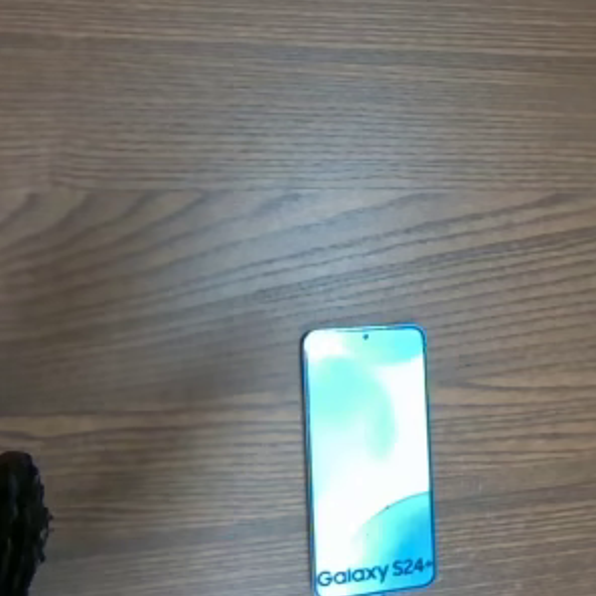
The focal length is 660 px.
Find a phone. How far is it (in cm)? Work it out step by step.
Pixel: (365, 361)
Endpoints: (308, 465), (429, 460)
Size in the image = sqrt((429 - 308)^2 + (465 - 460)^2) = 121 px
Real size: about 7.3 cm
Depth = focal length * real size / size in the image = 660 * 7.3 / 121 = 39.8 cm
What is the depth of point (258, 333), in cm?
38.6
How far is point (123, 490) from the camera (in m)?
0.36
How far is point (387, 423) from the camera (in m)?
0.39
